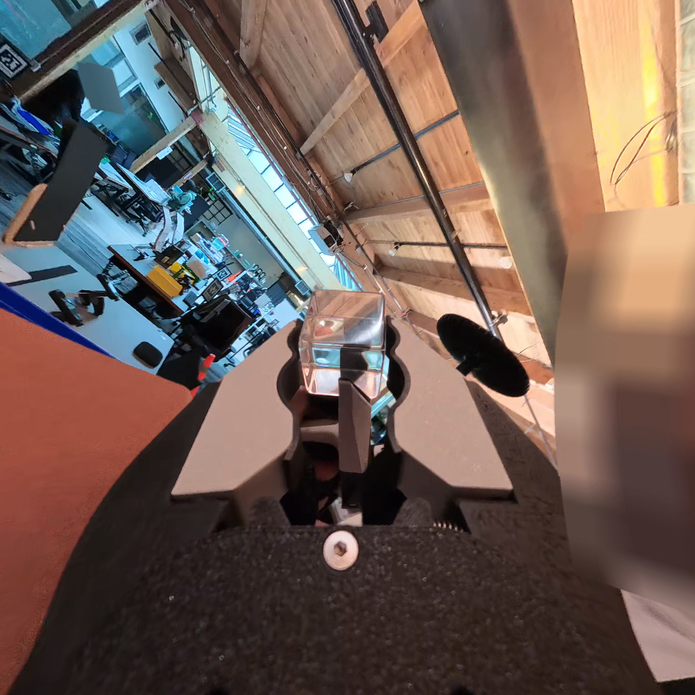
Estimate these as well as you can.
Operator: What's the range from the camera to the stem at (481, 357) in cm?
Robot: roughly 103.7 centimeters
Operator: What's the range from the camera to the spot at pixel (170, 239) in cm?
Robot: roughly 353.6 centimeters
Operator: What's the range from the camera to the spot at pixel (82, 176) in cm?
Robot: roughly 111.2 centimeters
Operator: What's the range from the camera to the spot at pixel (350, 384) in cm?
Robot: roughly 13.1 centimeters
